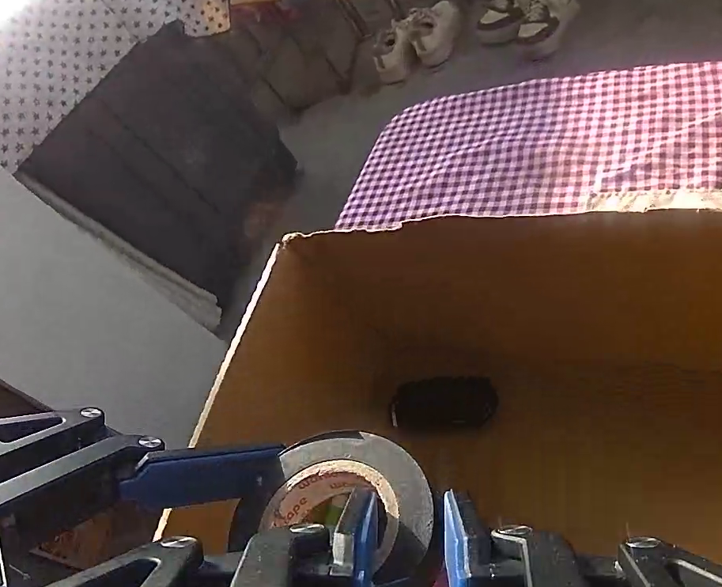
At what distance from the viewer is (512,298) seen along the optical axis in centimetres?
23.9

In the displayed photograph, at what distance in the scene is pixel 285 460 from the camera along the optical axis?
14.9 centimetres

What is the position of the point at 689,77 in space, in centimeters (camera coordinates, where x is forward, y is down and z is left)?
(33.5, -15.1, -21.4)

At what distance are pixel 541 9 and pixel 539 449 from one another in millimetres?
1172

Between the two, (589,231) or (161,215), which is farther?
(161,215)

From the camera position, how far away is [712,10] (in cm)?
98.4

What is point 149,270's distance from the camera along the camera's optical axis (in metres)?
1.069

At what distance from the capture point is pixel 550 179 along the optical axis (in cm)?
35.3

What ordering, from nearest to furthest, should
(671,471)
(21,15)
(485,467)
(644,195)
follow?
(671,471)
(485,467)
(644,195)
(21,15)

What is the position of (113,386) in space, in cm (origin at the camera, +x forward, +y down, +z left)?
(93.5, 14.7, 42.2)

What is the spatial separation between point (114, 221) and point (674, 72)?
939mm

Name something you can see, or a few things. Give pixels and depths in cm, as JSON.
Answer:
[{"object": "star-patterned cloth", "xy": [82, 35], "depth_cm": 89.2}]

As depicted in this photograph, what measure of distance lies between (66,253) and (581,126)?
80.2 cm

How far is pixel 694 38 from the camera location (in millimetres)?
969

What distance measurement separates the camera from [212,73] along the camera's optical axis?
3.777ft

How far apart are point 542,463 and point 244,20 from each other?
165.5cm

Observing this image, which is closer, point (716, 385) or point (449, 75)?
point (716, 385)

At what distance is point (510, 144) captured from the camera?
38.8 cm
